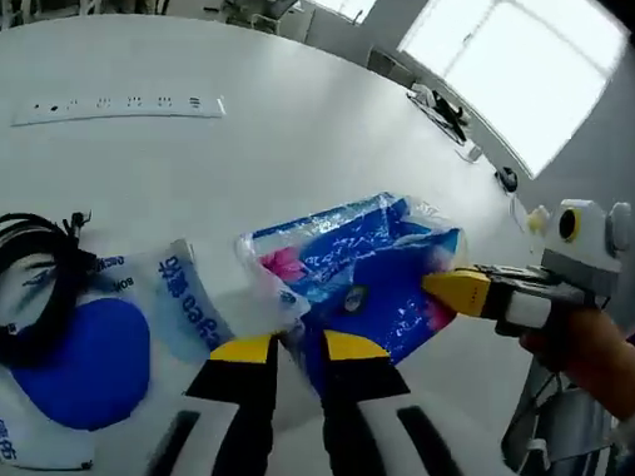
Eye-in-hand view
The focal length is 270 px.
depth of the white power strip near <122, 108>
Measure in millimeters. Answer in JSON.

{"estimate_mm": 223}

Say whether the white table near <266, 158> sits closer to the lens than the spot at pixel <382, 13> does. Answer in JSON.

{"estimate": true}

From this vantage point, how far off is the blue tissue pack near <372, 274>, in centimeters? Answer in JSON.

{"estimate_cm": 14.8}

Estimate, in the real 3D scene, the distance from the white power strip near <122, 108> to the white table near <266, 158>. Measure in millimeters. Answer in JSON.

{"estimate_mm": 196}

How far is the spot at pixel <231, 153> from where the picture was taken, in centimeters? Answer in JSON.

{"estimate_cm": 27.0}

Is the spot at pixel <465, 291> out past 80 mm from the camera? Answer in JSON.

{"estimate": true}

